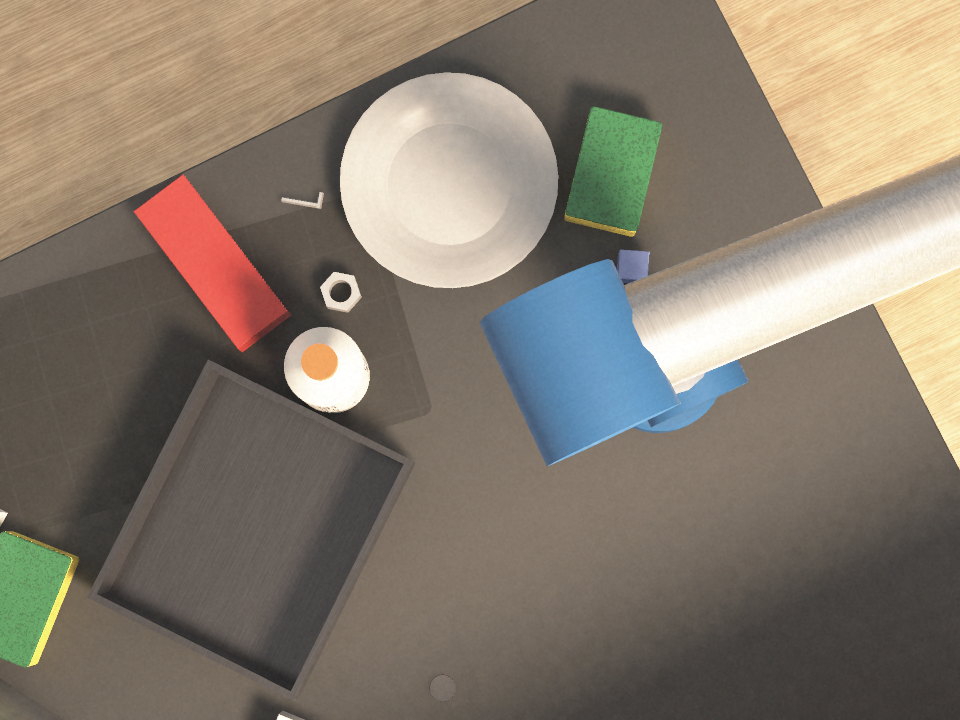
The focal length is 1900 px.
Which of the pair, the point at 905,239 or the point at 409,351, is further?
the point at 409,351

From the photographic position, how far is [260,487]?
170.5 cm

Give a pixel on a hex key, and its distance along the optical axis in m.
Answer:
(304, 202), 1.727 m

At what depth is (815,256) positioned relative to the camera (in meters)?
1.161

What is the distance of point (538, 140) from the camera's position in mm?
1716

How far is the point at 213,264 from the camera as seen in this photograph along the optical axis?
5.548 ft

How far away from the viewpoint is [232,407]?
5.614ft

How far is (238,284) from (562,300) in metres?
0.644

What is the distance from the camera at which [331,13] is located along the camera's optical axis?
8.494 feet

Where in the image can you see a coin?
(442,688)

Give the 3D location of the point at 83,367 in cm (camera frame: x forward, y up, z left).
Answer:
(171.7, -0.7, 35.8)

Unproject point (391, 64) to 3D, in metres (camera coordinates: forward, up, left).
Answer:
(2.583, 0.401, 0.120)

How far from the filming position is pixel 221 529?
1.701 metres

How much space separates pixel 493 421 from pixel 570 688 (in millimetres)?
247

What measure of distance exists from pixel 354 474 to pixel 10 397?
31.8 centimetres

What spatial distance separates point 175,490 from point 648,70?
1.884ft

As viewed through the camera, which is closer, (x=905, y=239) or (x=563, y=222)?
(x=905, y=239)

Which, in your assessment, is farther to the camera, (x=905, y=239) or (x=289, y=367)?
(x=289, y=367)

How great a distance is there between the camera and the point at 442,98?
172.6 centimetres
